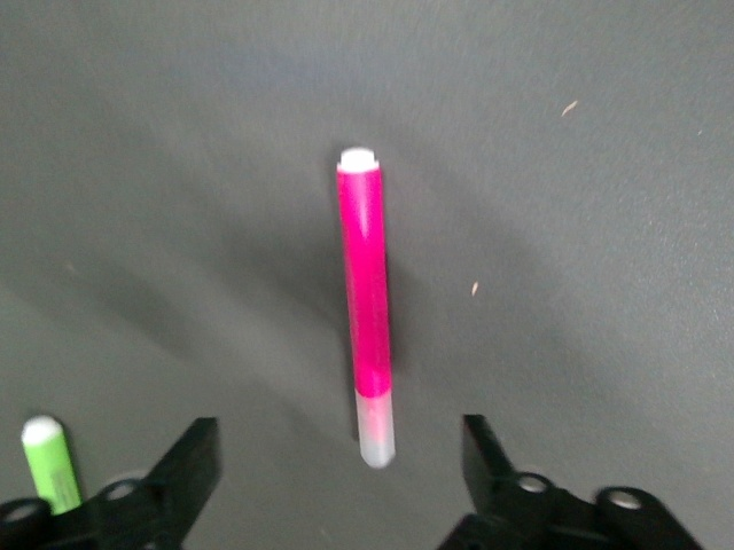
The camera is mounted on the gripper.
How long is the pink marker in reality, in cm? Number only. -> 13.4
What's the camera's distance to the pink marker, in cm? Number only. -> 15.1
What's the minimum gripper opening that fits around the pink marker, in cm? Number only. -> 1.4
